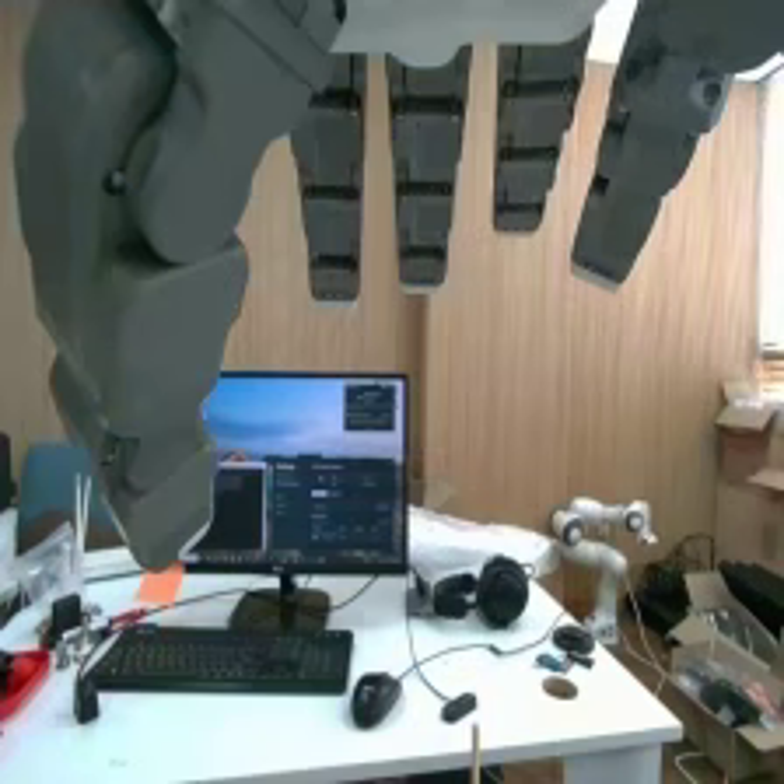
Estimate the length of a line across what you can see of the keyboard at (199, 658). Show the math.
True size ≈ 43.0 cm
Edges: (107, 657), (348, 662)
Size in the image = sqrt((348 - 107)^2 + (662 - 657)^2) = 241 px
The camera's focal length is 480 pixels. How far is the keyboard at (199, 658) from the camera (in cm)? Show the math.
Distance from the camera = focal length * true size / size in the image = 480 * 43.0 / 241 = 85.6 cm
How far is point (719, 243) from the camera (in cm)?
301.3
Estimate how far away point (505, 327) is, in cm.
265.2
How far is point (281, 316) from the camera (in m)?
2.703
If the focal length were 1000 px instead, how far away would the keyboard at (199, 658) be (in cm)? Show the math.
Distance from the camera = focal length * true size / size in the image = 1000 * 43.0 / 241 = 178.4 cm
